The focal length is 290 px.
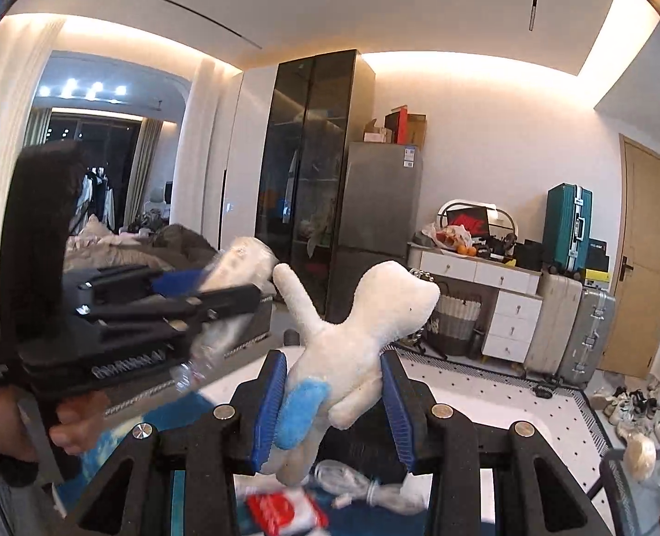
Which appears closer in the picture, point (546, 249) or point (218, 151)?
point (546, 249)

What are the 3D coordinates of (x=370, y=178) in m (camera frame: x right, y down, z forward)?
(0.264, -0.594, 1.812)

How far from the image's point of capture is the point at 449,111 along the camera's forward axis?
1919 mm

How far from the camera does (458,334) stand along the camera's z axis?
1.797 metres

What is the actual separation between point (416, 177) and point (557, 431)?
68.31 inches

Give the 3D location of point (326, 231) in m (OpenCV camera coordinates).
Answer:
(-0.024, -0.273, 2.088)

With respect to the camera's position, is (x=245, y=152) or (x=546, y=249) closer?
(x=546, y=249)

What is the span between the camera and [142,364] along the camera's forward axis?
0.315 ft

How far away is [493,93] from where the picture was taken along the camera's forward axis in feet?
5.631

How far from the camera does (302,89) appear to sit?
79.64 inches

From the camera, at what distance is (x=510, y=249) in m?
1.649

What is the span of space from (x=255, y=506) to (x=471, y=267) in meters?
1.776

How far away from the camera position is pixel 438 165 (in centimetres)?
203.0

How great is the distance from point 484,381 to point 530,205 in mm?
1353

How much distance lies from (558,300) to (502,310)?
412 mm

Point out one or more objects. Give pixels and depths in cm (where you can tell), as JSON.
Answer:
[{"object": "white cable", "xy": [365, 486]}, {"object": "red-and-white packet", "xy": [286, 511], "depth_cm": 18.1}]

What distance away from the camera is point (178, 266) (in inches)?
37.06

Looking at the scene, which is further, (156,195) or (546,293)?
(156,195)
